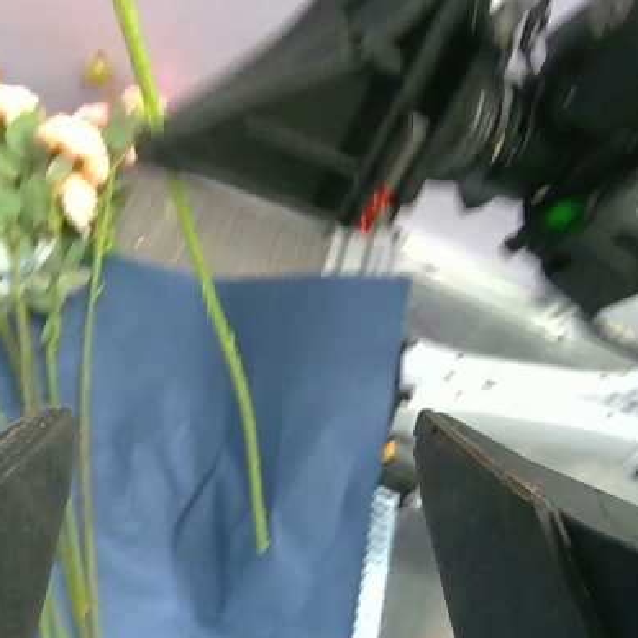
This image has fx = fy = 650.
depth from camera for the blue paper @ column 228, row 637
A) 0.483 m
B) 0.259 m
A
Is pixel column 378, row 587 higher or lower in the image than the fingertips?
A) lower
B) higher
A
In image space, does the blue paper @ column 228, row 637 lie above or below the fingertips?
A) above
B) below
B
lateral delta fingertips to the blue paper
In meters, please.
left 0.018 m
